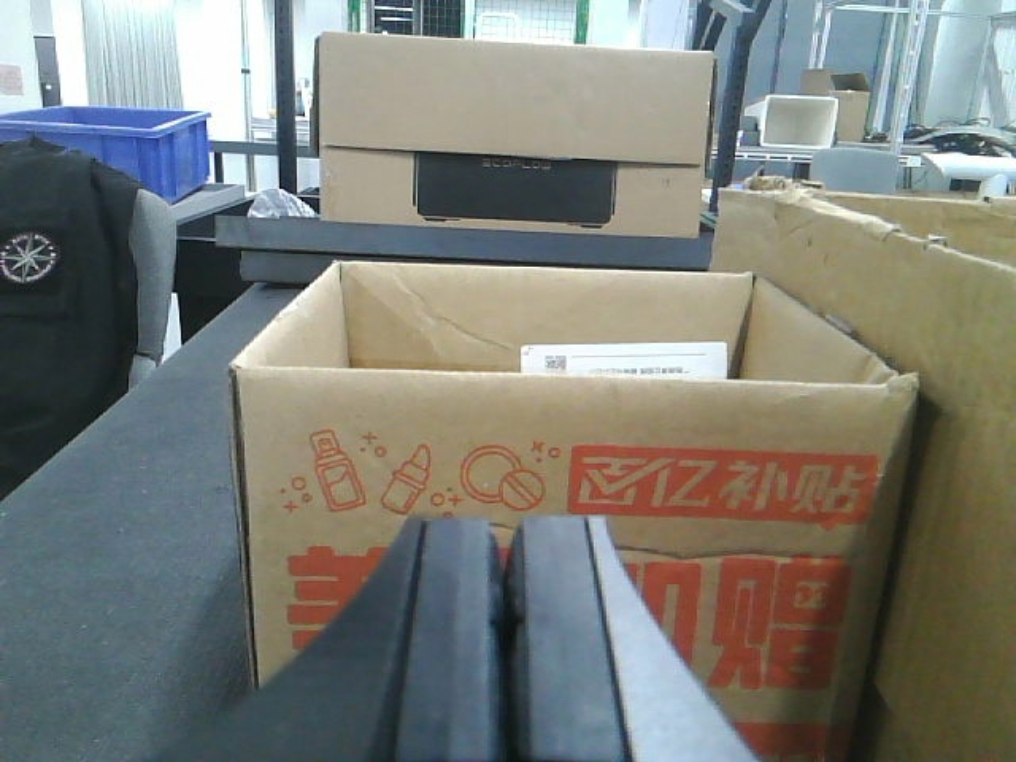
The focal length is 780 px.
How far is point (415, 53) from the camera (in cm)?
96.7
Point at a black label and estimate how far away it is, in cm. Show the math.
Pixel: (515, 191)
Edge pixels: (414, 184), (613, 194)
Apparent size = sqrt((613 - 414)**2 + (194 - 184)**2) = 199 px
Real size ~ 26.0 cm
Depth = focal length * real size / apparent size = 780 * 26.0 / 199 = 101.9 cm
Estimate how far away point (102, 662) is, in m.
0.340
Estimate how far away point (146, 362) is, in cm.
116.6
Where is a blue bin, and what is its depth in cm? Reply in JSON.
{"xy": [126, 143], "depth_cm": 153.2}
